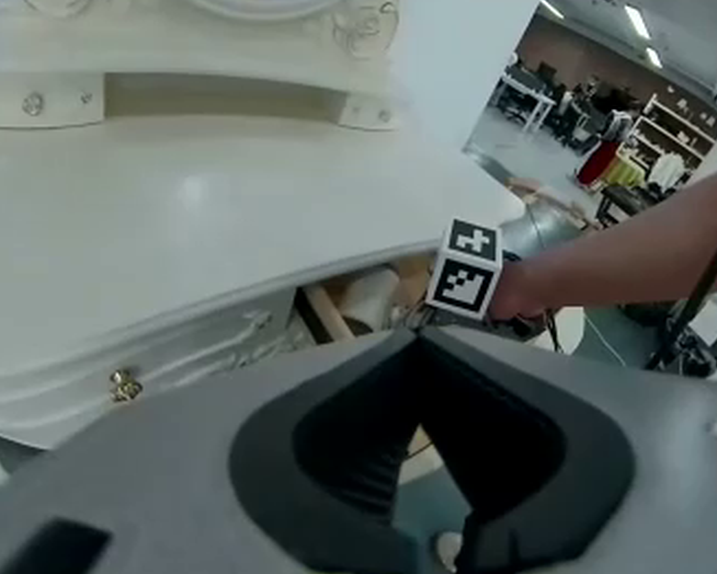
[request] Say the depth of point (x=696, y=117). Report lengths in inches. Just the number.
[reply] 119.5
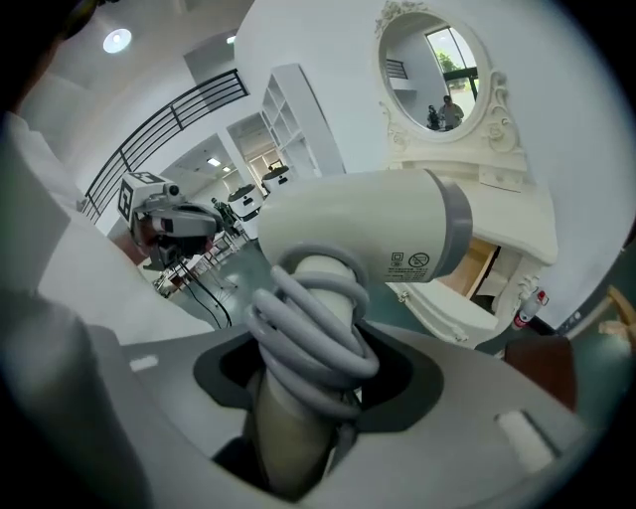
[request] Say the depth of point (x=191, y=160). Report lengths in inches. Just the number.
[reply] 116.9
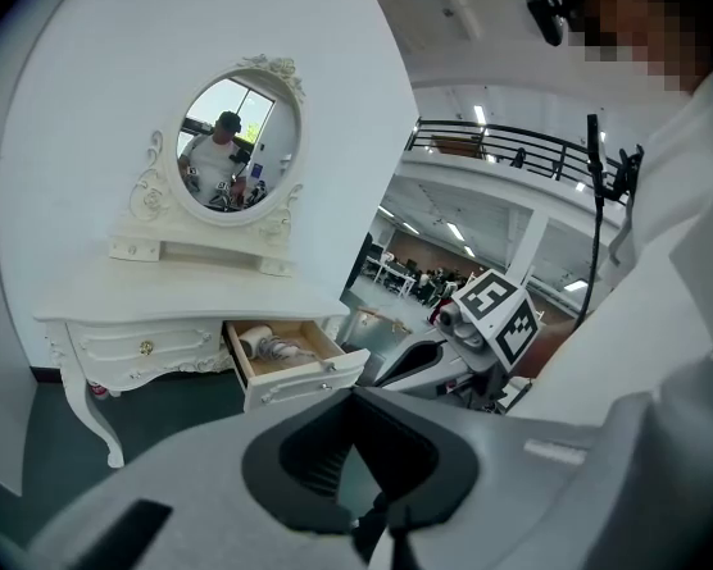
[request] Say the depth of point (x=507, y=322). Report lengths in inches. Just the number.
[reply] 6.0
